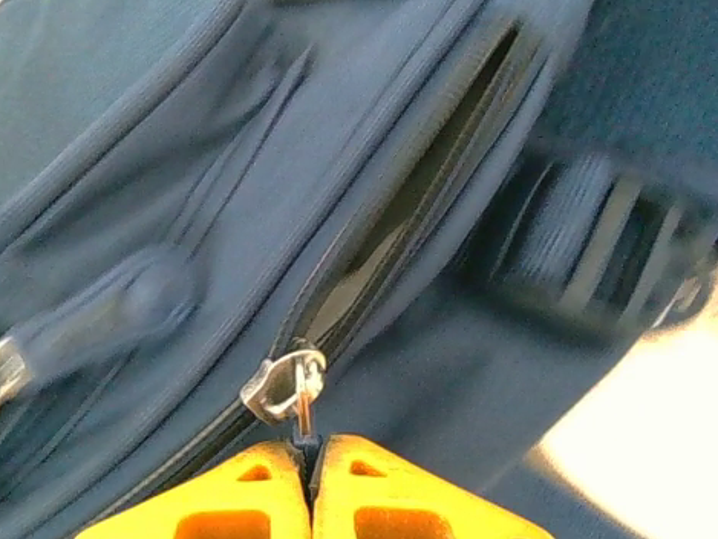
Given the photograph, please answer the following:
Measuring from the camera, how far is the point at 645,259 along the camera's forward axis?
16.1 cm

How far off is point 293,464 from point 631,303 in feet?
0.374

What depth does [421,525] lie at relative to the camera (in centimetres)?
7.3

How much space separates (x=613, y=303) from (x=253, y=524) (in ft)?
0.407

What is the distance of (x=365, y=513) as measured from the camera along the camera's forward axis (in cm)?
7.1

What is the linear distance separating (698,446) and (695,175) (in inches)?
3.02

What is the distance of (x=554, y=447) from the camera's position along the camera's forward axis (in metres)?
0.194

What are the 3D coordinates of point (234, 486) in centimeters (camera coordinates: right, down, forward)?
(-1.6, 2.8, 7.6)

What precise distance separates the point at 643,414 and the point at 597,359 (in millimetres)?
25

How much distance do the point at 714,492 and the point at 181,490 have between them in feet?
0.519

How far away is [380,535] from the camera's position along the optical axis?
0.242 ft

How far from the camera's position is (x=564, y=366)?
0.176 metres

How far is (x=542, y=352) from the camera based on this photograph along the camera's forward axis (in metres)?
0.176

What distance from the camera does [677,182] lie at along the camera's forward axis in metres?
0.159

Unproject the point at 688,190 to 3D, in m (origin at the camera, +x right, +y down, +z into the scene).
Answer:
(0.085, -0.020, 0.159)

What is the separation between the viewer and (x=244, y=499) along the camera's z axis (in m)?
0.072

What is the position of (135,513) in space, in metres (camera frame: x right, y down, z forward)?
(-0.026, 0.029, 0.069)
